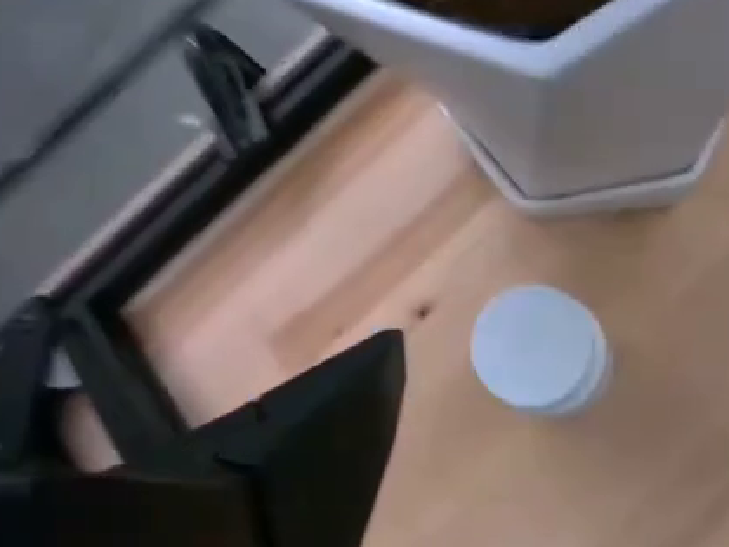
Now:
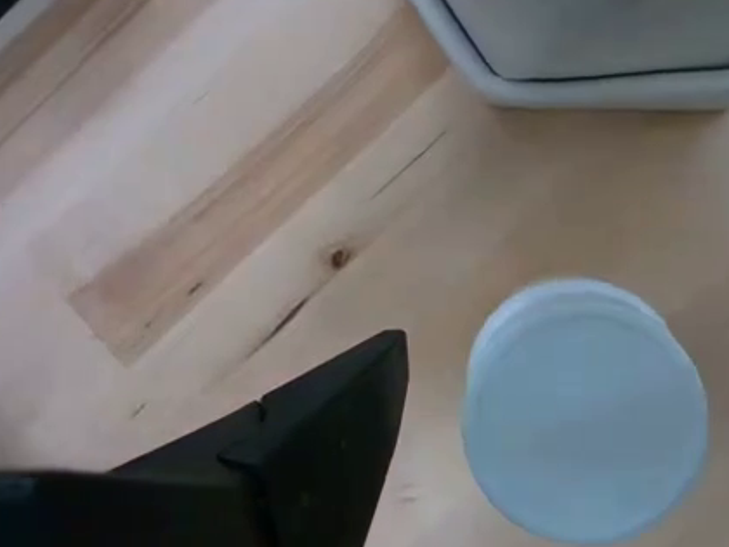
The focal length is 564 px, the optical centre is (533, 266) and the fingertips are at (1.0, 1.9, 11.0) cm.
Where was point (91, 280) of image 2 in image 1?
[278, 329]
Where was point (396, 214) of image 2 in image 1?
[458, 285]
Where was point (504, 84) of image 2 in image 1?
[528, 200]
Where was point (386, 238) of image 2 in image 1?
[451, 299]
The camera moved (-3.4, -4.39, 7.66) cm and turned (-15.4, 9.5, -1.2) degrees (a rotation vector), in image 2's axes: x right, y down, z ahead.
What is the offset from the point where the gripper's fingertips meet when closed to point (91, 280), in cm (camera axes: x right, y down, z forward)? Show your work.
Match in image 1: (278, 329)
Lens distortion: small
Corrected for the turn = (278, 329) rotated by (15.4, -9.5, 1.2) degrees = (152, 168)
Shift in y = 168 - 280 = -112 px
Pixels from centre = 168 - 266 = -98 px
Depth = (focal length * move down - pixels from centre * move ahead) / shift = (564 * (-4.39) - (-98) * 7.66) / (-112) = (-2475.96 - (-750.68)) / (-112) = -1725.28 / (-112) = 15.4 cm
Right of the camera ≈ -12.3 cm
Down from the camera ≈ 0.4 cm
From the fingertips = (right, down, depth) - fingertips = (-12.3, 0.4, 15.4) - (1.0, 1.9, 11.0) = (-13.3, -1.5, 4.4) cm
Between the fingers? no
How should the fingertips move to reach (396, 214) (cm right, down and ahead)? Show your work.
Match in image 1: (458, 285)
Lens distortion: small
Corrected for the turn = (458, 285) rotated by (15.4, -9.5, 1.2) degrees = (357, 126)
Shift in y = 126 - 214 = -88 px
Pixels from centre = 126 - 266 = -140 px
Depth = (focal length * move down - pixels from centre * move ahead) / shift = (564 * (-4.39) - (-140) * 7.66) / (-88) = (-2475.96 - (-1072.4)) / (-88) = -1403.56 / (-88) = 15.9 cm
Right of the camera = (x - centre x) * depth / focal length = (396 - 533) * 15.9 / 564 = -3.9 cm
Down from the camera = (y - centre y) * depth / focal length = (214 - 266) * 15.9 / 564 = -1.5 cm
From the fingertips = (right, down, depth) - fingertips = (-3.9, -1.5, 15.9) - (1.0, 1.9, 11.0) = (-4.9, -3.4, 4.9) cm
Between the fingers? no
